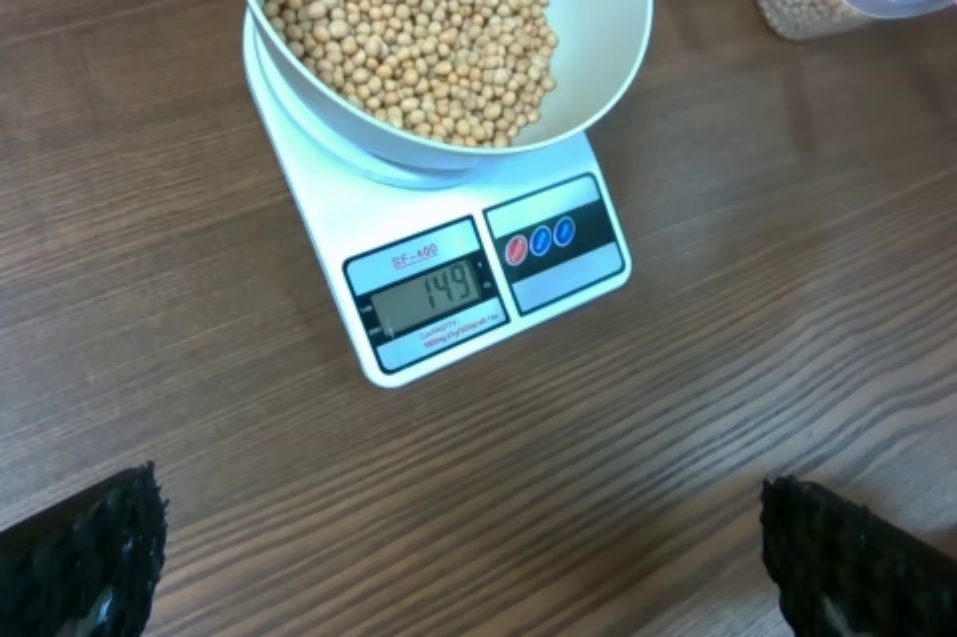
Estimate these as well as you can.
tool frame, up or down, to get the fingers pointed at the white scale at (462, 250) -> down
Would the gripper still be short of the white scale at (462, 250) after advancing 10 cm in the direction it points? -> Yep
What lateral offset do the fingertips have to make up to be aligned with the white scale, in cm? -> left by 0.7
